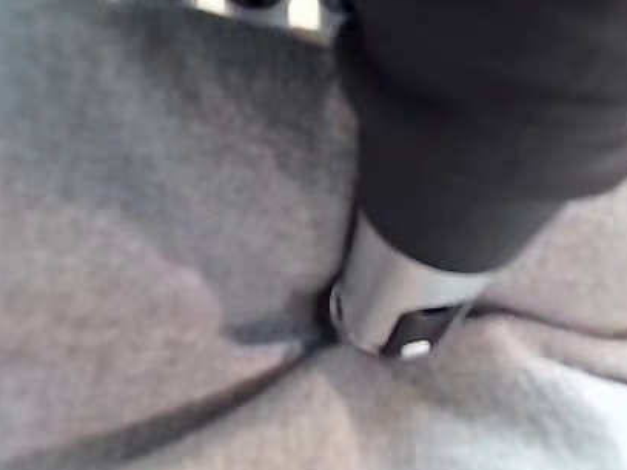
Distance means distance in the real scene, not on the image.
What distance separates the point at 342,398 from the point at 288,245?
0.038 m

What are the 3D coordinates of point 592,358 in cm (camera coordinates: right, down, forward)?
(6.2, 2.7, 10.4)

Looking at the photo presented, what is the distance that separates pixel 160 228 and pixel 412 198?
0.045 m

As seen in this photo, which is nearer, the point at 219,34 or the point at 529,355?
the point at 219,34

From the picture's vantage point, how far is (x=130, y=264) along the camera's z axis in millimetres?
84

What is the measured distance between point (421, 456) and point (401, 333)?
0.026 metres

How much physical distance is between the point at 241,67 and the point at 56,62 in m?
0.029

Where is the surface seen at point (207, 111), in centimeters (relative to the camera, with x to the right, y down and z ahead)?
(-1.9, -2.2, 8.2)

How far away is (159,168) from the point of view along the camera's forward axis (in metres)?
0.081

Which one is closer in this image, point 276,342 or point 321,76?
point 321,76

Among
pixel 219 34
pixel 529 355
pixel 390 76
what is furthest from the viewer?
pixel 529 355

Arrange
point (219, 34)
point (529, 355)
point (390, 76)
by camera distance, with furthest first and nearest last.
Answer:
point (529, 355)
point (219, 34)
point (390, 76)

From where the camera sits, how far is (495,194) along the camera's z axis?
0.208 feet

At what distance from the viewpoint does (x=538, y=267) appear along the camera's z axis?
0.097 metres

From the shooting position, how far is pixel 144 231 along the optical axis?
83mm

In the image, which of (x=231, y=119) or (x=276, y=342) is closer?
(x=231, y=119)

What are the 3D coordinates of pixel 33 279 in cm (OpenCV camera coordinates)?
(-4.6, 0.7, 7.9)

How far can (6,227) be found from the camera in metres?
0.075

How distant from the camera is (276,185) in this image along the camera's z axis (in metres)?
0.085

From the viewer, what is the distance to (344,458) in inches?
3.91

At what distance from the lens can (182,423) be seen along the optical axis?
98 mm

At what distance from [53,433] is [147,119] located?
0.196 ft
